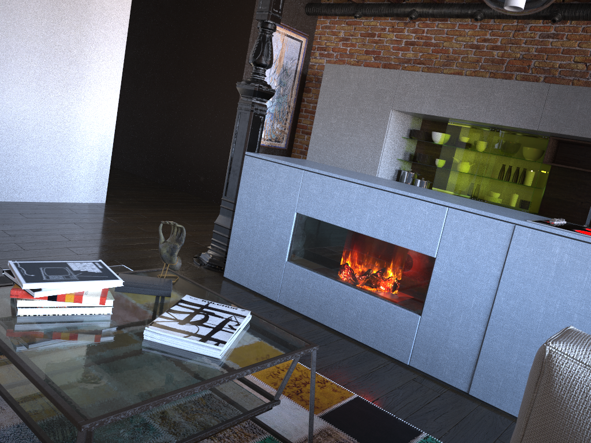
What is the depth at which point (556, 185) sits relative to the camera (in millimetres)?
4835

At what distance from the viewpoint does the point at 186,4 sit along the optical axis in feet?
21.1

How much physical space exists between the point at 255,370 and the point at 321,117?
4.61 m

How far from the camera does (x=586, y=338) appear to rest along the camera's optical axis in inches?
51.6

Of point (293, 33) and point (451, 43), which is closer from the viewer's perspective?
point (451, 43)

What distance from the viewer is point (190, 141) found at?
253 inches

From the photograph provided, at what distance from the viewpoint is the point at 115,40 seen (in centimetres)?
458

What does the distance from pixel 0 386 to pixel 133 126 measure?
631 centimetres

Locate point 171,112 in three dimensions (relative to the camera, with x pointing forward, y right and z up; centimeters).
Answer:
(667, -162, 147)

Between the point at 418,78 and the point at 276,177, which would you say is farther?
the point at 418,78

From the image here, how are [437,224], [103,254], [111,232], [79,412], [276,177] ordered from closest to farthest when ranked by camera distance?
[79,412] → [437,224] → [276,177] → [103,254] → [111,232]

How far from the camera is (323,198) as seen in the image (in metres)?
2.83

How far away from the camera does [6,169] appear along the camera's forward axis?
418cm

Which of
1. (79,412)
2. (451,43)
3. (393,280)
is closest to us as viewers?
(79,412)

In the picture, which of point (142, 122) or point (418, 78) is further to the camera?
point (142, 122)

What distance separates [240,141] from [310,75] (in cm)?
348

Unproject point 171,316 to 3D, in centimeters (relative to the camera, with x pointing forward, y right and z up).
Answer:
(148, -36, -26)

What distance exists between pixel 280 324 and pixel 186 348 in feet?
4.72

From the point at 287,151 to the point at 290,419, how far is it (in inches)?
204

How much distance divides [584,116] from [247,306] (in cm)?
309

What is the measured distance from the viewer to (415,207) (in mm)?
2490

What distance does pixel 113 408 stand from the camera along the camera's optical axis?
3.43ft

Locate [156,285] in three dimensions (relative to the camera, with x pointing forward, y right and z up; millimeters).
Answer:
(1715, -467, -204)
